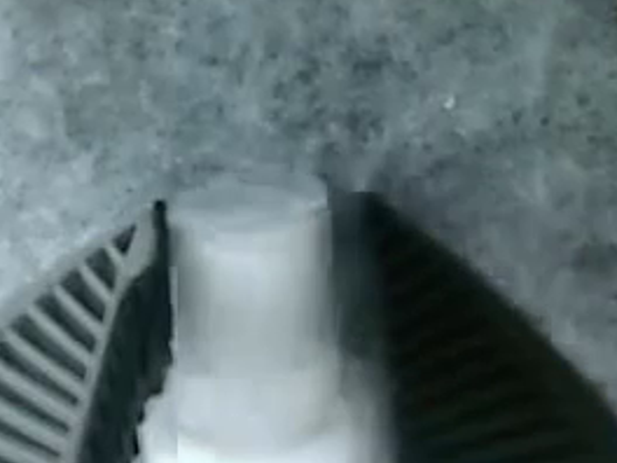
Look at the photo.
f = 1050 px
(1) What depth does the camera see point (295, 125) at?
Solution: Point (295, 125) sits about 5.1 in away.
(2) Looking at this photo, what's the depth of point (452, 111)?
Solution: 5.1 in from the camera.
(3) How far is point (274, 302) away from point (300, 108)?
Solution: It's about 1.0 in.
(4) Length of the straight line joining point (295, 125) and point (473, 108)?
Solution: Estimated: 0.9 in.
